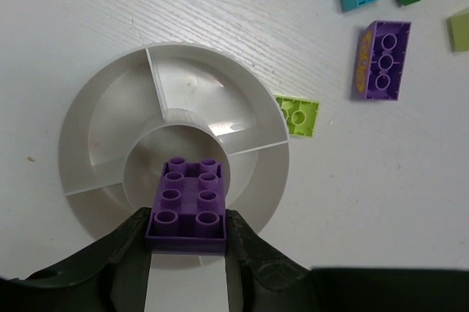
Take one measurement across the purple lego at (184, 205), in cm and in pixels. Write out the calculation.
Actual size ≈ 3.2 cm
Edges: (153, 204), (224, 208)
Size in pixels = √((224 - 153)² + (208 - 204)²) = 71 px
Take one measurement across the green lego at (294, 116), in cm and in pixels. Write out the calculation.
Actual size ≈ 3.1 cm
Edges: (292, 134), (297, 98)
Size in pixels = √((297 - 292)² + (134 - 98)²) = 36 px
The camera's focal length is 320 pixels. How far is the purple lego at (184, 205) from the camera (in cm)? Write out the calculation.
Depth = focal length · actual size / size in pixels = 320 · 3.2 / 71 = 14.4 cm
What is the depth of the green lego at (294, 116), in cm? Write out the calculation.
Depth = focal length · actual size / size in pixels = 320 · 3.1 / 36 = 27.6 cm
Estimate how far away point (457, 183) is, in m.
0.333
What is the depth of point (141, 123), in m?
0.270
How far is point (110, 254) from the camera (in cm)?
9.0
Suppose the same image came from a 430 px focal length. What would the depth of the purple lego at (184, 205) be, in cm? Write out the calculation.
Depth = focal length · actual size / size in pixels = 430 · 3.2 / 71 = 19.4 cm
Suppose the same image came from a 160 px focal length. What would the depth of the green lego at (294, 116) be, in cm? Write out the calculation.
Depth = focal length · actual size / size in pixels = 160 · 3.1 / 36 = 13.8 cm
